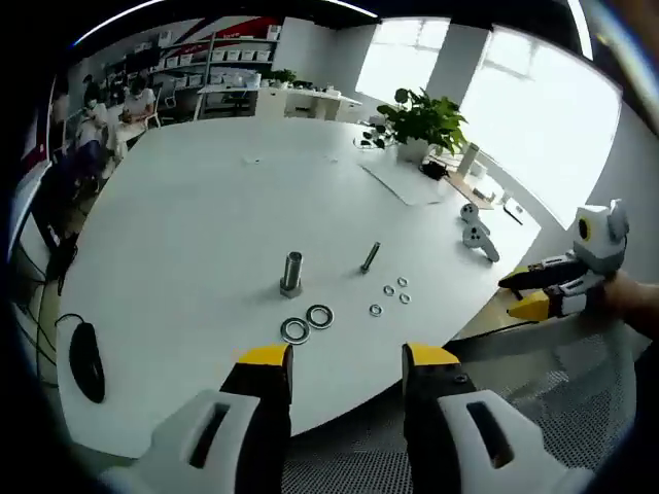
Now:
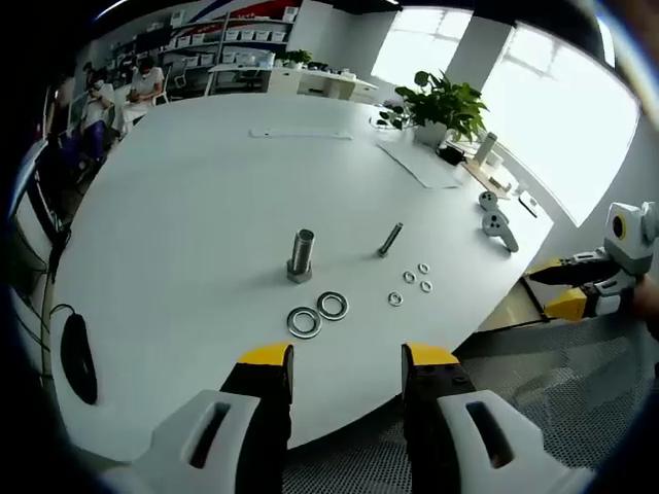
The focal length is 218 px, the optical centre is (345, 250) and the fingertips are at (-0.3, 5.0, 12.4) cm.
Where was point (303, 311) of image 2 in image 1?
[294, 321]
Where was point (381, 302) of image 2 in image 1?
[363, 312]
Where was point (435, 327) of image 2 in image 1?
[413, 334]
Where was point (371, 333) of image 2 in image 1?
[354, 340]
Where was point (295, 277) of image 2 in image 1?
[286, 292]
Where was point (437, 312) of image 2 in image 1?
[415, 321]
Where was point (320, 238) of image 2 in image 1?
[308, 257]
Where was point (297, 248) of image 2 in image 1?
[288, 268]
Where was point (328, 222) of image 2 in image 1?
[315, 243]
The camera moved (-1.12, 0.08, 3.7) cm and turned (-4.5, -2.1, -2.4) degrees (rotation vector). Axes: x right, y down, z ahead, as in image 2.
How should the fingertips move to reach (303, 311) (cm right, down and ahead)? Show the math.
Same point in image 1: (294, 321)
Lens distortion: too large to triangulate
Depth ≈ 22.7 cm
Right of the camera ≈ -4.5 cm
Down from the camera ≈ 6.7 cm
Offset = (right, down, depth) - fingertips = (-4.5, 6.7, 22.7) - (-0.3, 5.0, 12.4) = (-4.2, 1.7, 10.3) cm
If I closed now, would that point be between the fingertips? no
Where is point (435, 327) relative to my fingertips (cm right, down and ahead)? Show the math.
Same point in image 1: (413, 334)
Lens distortion: too large to triangulate
Depth ≈ 26.0 cm
Right of the camera ≈ 12.0 cm
Down from the camera ≈ 10.4 cm
Offset = (right, down, depth) - fingertips = (12.0, 10.4, 26.0) - (-0.3, 5.0, 12.4) = (12.3, 5.4, 13.6) cm
If I closed now, would that point be between the fingertips? no
